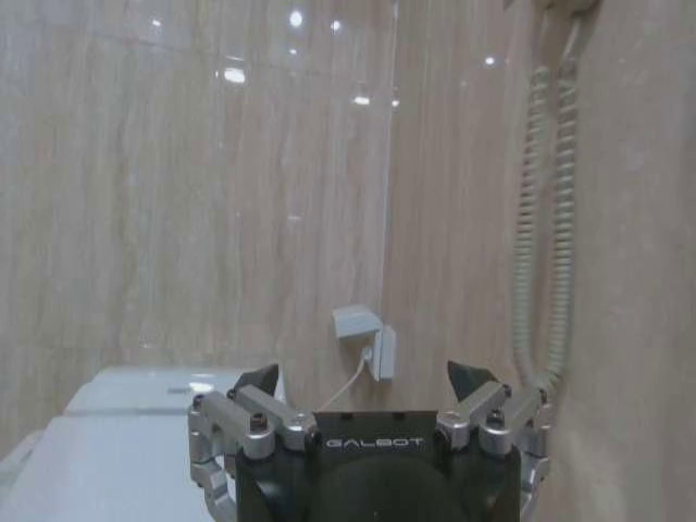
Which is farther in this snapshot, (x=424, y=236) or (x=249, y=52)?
(x=249, y=52)

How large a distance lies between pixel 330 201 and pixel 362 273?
0.541 ft

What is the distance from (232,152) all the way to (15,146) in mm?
477

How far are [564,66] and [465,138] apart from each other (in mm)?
247

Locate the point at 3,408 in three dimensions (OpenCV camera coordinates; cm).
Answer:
(-76.9, 23.0, 77.8)

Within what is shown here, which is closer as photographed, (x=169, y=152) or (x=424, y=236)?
(x=424, y=236)

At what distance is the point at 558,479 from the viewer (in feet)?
1.15

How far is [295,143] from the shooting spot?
92.5cm

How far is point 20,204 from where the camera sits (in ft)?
2.64

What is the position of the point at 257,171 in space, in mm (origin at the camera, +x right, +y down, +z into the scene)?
(-245, -187, 905)

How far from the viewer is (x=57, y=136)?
2.716 ft

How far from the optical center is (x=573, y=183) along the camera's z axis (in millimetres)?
334

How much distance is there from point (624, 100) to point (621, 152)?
0.03 metres

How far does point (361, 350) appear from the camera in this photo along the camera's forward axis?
36.18 inches

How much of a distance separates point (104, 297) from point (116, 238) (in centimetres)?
10.7

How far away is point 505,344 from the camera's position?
0.45 metres

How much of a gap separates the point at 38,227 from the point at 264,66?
0.60 m

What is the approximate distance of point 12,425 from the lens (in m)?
0.78

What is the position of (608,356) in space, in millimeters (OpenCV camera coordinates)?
(220, 56, 304)

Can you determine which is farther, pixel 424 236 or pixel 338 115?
pixel 338 115

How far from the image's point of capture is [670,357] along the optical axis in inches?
10.07
